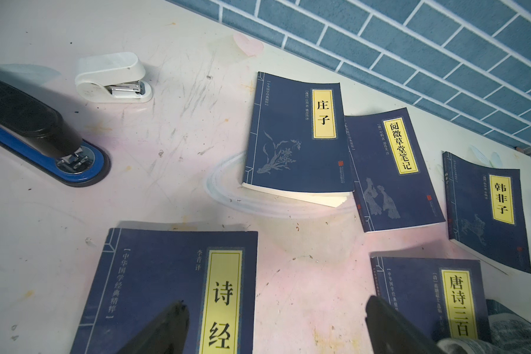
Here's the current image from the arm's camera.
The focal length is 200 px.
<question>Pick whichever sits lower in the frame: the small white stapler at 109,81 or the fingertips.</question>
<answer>the fingertips</answer>
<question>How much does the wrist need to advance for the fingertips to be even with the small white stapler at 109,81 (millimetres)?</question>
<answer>165</answer>
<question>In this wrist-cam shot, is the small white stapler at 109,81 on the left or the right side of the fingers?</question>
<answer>left</answer>
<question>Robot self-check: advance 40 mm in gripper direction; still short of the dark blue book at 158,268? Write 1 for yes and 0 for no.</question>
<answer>1</answer>
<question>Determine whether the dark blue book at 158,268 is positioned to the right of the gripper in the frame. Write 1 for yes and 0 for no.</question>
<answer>0</answer>
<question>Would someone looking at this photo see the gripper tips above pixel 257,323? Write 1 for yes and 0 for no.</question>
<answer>1</answer>
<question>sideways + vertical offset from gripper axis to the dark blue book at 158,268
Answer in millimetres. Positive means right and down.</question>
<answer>(-100, 43)</answer>
